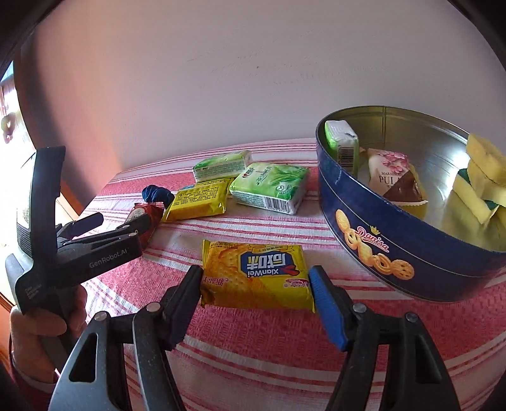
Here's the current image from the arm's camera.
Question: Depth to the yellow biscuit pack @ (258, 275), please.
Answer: Roughly 11.2 cm.

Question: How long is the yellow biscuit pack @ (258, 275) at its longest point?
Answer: Looks like 6.3 cm.

